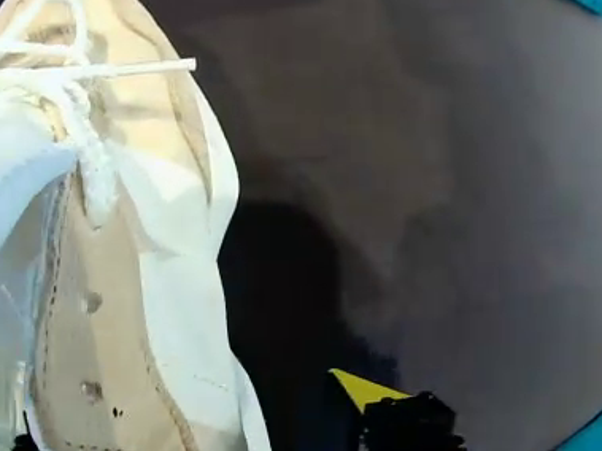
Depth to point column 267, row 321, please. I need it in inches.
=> 5.8 in from the camera.
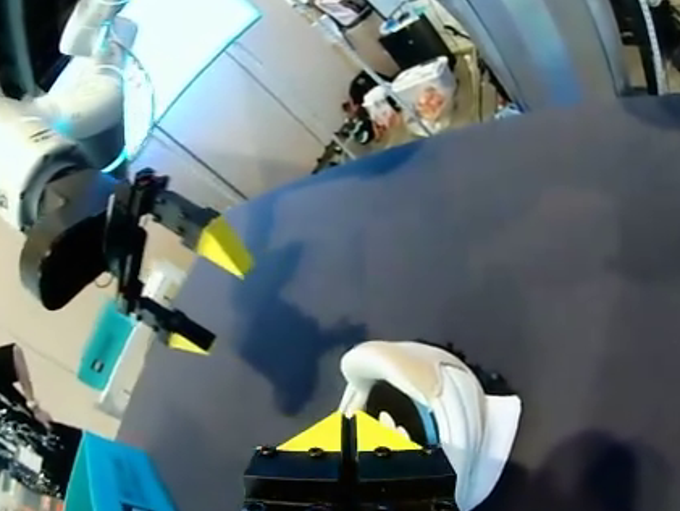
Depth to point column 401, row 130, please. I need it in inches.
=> 89.3 in from the camera.
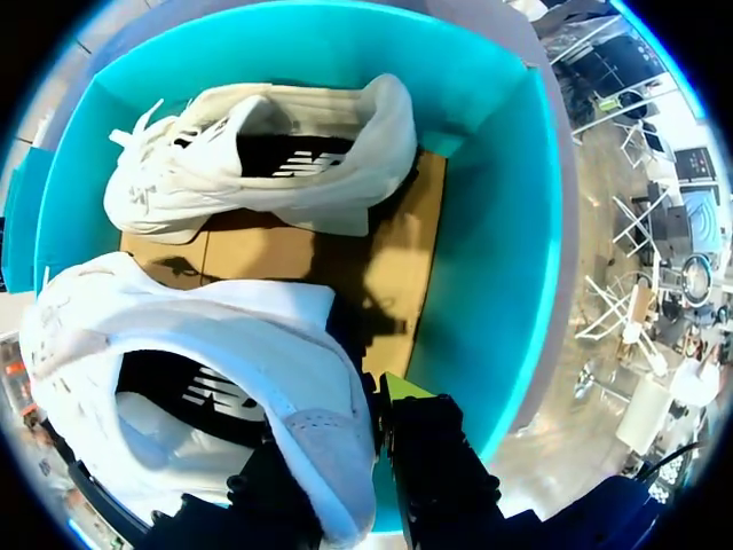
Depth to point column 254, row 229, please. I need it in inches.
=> 7.7 in from the camera.
